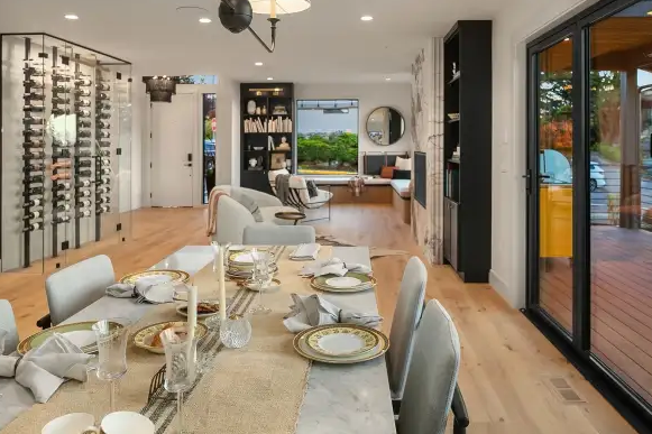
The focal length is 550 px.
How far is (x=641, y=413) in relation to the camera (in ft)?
8.28

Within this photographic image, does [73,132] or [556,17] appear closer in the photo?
[556,17]

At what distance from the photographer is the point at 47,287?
1.95m

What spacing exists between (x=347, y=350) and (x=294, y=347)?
139 millimetres

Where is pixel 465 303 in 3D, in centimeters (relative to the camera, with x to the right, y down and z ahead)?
(115, 71, 454)

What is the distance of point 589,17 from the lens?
310cm

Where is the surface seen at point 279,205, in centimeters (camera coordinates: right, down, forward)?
(-63, -15, 759)

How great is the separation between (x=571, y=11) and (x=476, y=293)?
2.48 metres

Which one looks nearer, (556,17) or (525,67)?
(556,17)

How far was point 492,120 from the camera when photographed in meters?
5.23

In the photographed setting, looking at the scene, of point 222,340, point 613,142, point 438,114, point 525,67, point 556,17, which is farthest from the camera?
point 438,114

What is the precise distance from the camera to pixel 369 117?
12.4 metres

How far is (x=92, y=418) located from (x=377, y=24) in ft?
17.1

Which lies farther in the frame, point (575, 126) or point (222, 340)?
point (575, 126)

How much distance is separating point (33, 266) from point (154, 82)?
5818mm

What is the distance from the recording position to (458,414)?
1.40 metres

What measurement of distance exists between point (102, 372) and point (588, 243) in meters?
2.91

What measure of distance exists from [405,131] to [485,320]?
28.5 ft

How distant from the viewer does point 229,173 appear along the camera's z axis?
400 inches

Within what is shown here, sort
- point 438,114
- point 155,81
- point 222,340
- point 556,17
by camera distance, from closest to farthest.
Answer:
point 222,340
point 556,17
point 438,114
point 155,81

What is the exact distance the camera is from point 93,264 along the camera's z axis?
7.50ft

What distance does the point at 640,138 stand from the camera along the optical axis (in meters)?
2.61

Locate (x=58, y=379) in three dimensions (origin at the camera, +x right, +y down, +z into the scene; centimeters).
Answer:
(-59, 36, 123)
